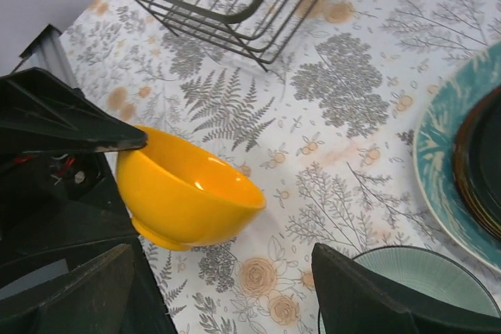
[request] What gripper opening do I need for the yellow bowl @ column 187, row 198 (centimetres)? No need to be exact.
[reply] Around 9 cm.
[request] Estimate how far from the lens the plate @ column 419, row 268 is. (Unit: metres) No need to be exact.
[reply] Around 0.25 m.
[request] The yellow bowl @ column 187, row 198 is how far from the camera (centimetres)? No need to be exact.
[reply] Around 19 cm.
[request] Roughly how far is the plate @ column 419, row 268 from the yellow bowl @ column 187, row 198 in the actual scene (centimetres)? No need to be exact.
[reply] Around 18 cm.
